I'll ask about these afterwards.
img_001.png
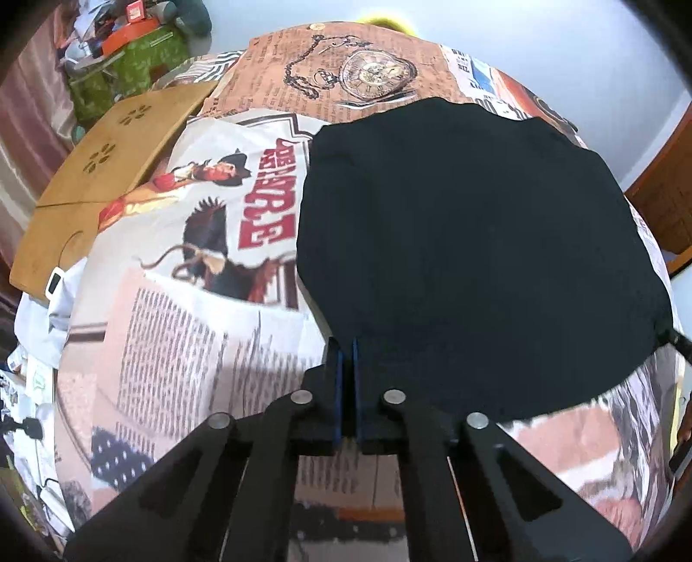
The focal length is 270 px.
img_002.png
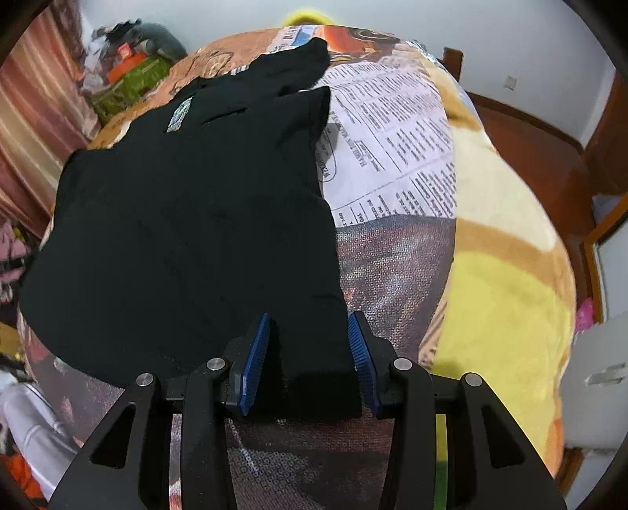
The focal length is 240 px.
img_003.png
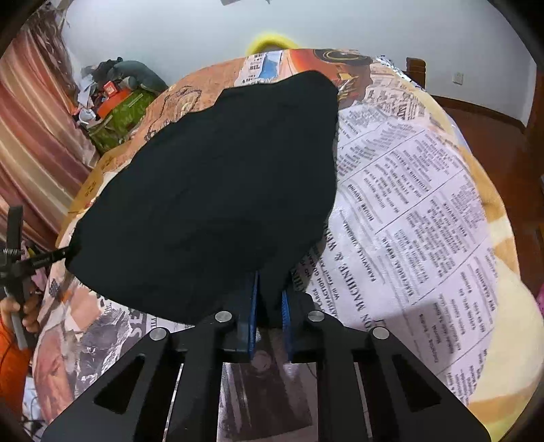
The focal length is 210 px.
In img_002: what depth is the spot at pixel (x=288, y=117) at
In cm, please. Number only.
16.8
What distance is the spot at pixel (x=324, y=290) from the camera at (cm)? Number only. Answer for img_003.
10.9
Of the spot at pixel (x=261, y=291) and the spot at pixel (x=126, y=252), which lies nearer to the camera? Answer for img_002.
spot at pixel (x=261, y=291)
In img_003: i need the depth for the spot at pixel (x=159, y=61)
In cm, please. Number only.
101.9
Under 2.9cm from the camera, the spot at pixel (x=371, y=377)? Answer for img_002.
No.
